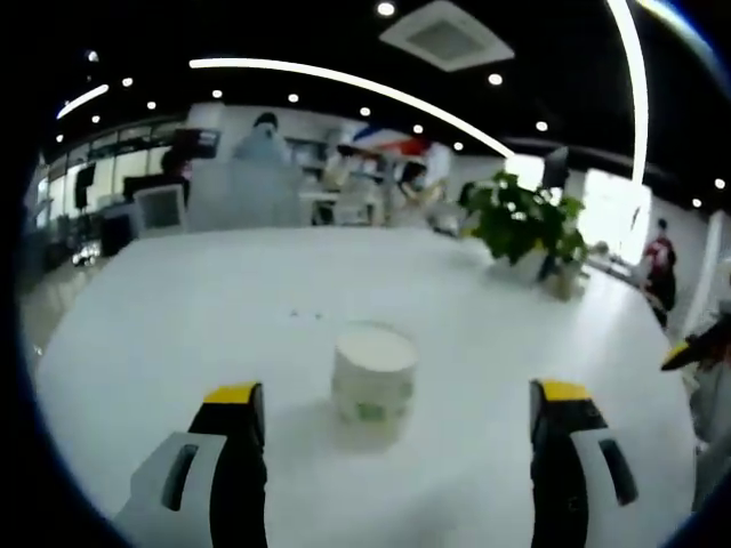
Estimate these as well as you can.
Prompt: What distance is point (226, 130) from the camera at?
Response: approx. 118.2 inches

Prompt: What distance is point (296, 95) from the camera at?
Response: approx. 132.2 inches

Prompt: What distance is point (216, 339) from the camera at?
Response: approx. 8.8 inches

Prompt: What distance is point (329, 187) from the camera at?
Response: approx. 170.4 inches

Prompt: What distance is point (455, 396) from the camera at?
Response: approx. 8.5 inches

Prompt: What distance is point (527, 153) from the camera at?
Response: approx. 168.4 inches

